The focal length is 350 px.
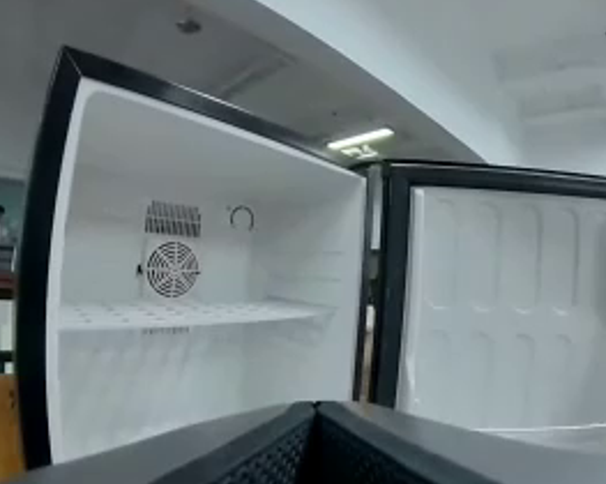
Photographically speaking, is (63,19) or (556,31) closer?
(63,19)

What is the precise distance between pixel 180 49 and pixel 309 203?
323.2cm

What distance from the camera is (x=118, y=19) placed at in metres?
2.461

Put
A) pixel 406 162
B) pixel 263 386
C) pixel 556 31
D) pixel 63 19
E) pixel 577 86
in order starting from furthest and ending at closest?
pixel 577 86, pixel 556 31, pixel 63 19, pixel 263 386, pixel 406 162

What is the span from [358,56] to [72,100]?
186.6cm

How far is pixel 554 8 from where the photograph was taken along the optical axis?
93.52 inches

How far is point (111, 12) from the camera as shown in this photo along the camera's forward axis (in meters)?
2.366

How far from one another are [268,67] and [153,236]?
10.956 ft

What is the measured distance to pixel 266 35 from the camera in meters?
1.549

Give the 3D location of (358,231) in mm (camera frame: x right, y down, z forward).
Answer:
(78, -15, 489)

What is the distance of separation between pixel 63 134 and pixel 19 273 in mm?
105

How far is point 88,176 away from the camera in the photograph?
16.45 inches

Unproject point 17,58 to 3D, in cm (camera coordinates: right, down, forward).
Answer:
(-292.7, -183.8, 272.5)

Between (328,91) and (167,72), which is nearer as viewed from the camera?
(167,72)

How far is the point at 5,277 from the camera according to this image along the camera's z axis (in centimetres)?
82.5

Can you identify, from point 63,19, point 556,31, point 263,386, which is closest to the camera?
point 263,386

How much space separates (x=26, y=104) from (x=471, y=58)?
509.2cm

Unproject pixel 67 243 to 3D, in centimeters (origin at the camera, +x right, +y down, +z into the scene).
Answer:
(-30.2, 0.3, 40.3)

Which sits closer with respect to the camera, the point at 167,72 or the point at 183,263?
the point at 183,263

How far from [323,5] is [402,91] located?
0.766 metres

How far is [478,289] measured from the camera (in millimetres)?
441

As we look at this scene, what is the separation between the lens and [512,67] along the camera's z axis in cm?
336.0

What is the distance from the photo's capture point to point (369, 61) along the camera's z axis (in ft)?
6.060
